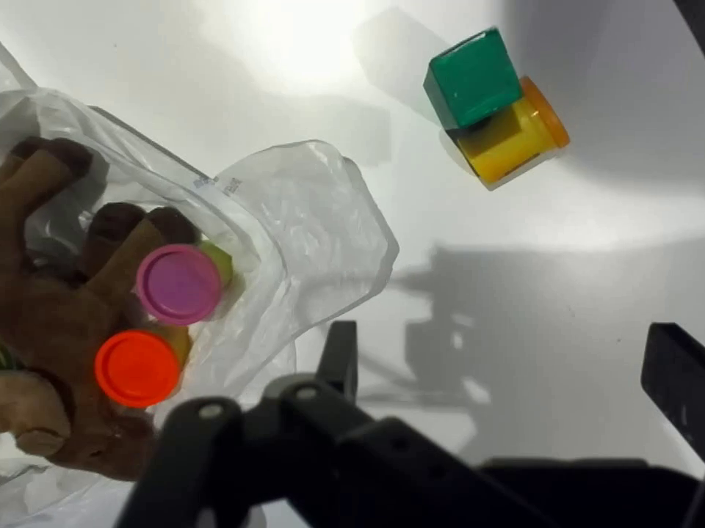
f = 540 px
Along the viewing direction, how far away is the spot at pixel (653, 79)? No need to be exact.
I'd say 34 centimeters.
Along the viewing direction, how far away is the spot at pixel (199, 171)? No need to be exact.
I'd say 38 centimeters.
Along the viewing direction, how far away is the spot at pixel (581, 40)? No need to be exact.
I'd say 34 centimeters.
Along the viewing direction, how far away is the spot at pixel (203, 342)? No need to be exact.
I'd say 37 centimeters.
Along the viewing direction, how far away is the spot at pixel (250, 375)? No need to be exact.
I'd say 39 centimeters.
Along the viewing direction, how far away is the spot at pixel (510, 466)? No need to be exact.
I'd say 9 centimeters.
